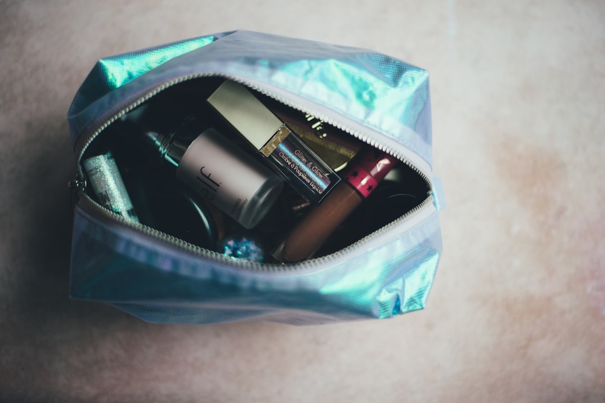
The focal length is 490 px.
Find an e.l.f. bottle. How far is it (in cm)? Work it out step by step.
Pixel: (214, 167)
Edges: (135, 112), (270, 207)
Size in the image = √((270 - 135)² + (207 - 112)²) = 165 px
Physical size ≈ 9.1 cm
Depth = focal length × physical size / size in the image = 490 × 9.1 / 165 = 27.0 cm
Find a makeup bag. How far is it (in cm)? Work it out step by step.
Pixel: (236, 282)
Edges: (76, 203), (430, 173)
Size in the image = √((430 - 76)² + (203 - 173)²) = 355 px
Physical size ≈ 18.7 cm
Depth = focal length × physical size / size in the image = 490 × 18.7 / 355 = 25.8 cm
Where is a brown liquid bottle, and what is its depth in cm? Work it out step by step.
Pixel: (336, 206)
Edges: (283, 261), (386, 153)
Size in the image = √((386 - 283)² + (261 - 153)²) = 149 px
Physical size ≈ 8.5 cm
Depth = focal length × physical size / size in the image = 490 × 8.5 / 149 = 28.0 cm
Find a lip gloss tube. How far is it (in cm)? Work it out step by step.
Pixel: (274, 140)
Edges: (218, 87), (327, 192)
Size in the image = √((327 - 218)² + (192 - 87)²) = 151 px
Physical size ≈ 8.1 cm
Depth = focal length × physical size / size in the image = 490 × 8.1 / 151 = 26.3 cm
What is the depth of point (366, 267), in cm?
26.1
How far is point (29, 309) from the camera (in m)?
0.347
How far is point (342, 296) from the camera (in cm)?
25.7
